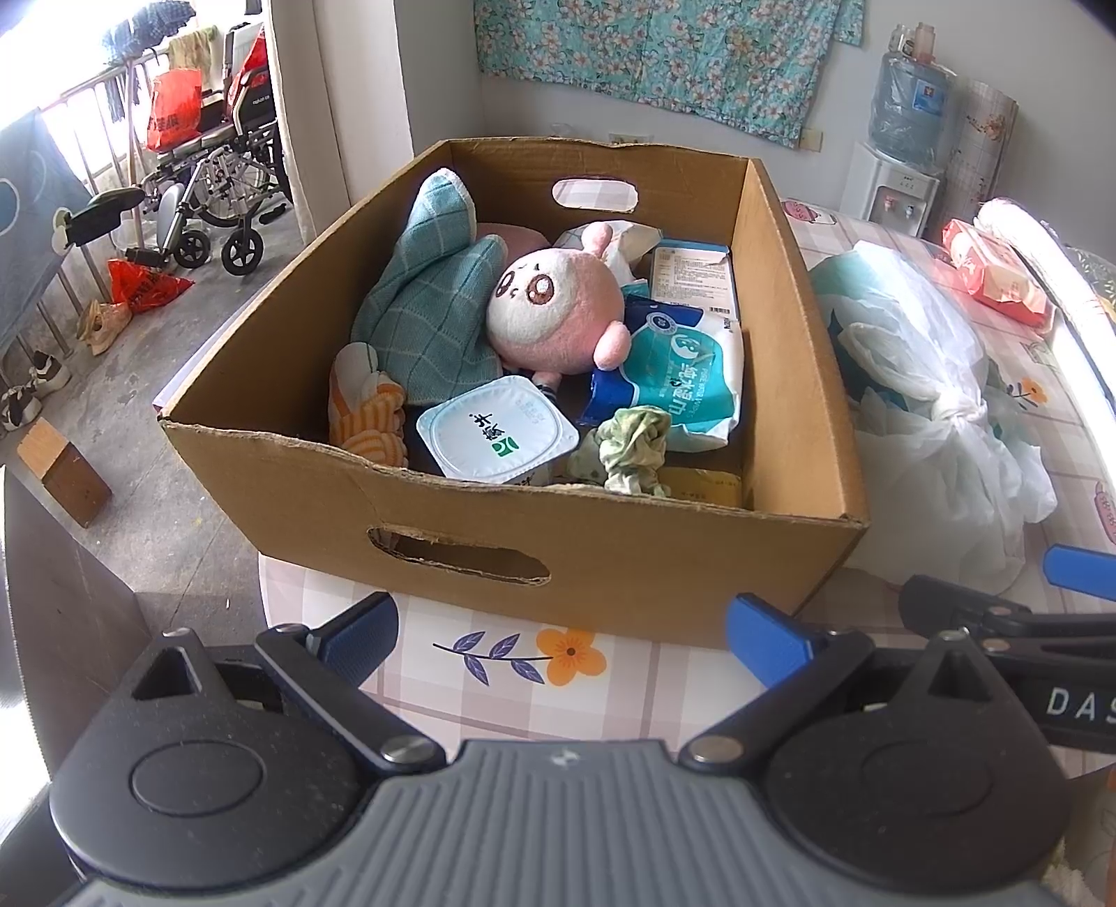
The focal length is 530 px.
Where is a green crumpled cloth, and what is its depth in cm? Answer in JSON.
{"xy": [628, 446], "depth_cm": 23.6}
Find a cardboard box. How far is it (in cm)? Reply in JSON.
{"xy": [628, 550], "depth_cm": 18.5}
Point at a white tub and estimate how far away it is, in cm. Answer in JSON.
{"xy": [499, 435], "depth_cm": 26.8}
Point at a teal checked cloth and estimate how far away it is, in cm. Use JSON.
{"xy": [425, 307], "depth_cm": 32.1}
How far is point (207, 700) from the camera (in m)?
0.06
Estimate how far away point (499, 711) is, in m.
0.25
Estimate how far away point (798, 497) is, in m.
0.21
